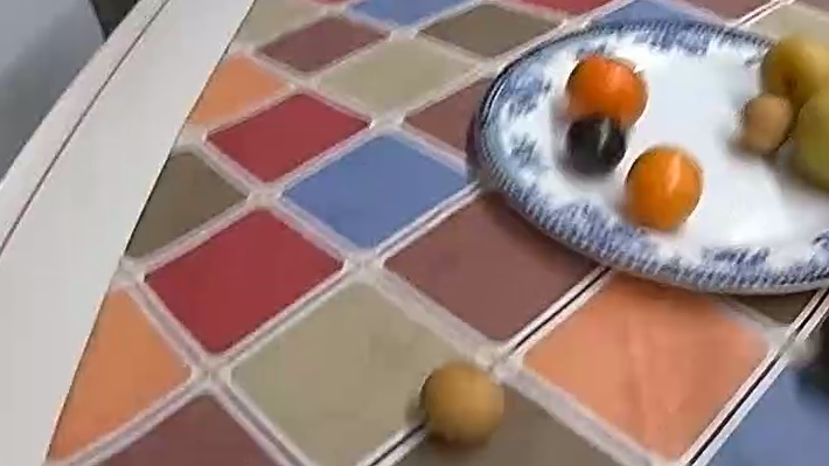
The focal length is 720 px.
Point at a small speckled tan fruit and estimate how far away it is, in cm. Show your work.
Pixel: (465, 402)
Opposite edges: (423, 385), (499, 424)
Size in the image = √((499 - 423)² + (424 - 385)²) = 85 px
Actual size ≈ 2.7 cm
Distance from the camera = focal length × actual size / size in the image = 720 × 2.7 / 85 = 22.9 cm
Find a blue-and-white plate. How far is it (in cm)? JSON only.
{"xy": [763, 233], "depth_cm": 28.6}
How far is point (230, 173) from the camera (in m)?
0.344
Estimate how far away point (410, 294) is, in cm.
28.0
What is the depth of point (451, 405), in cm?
22.1
